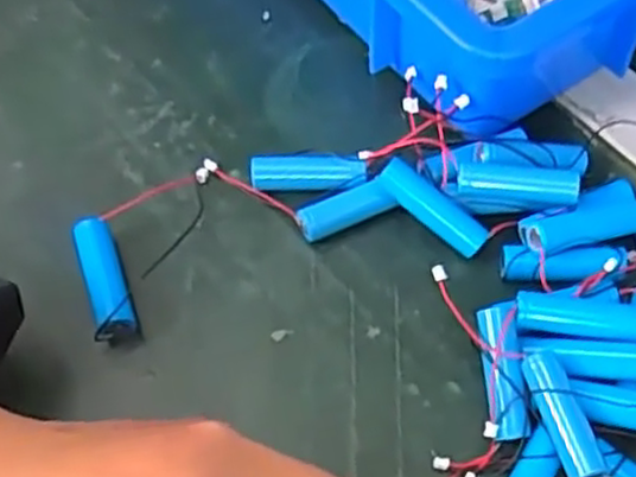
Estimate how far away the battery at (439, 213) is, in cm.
34.2
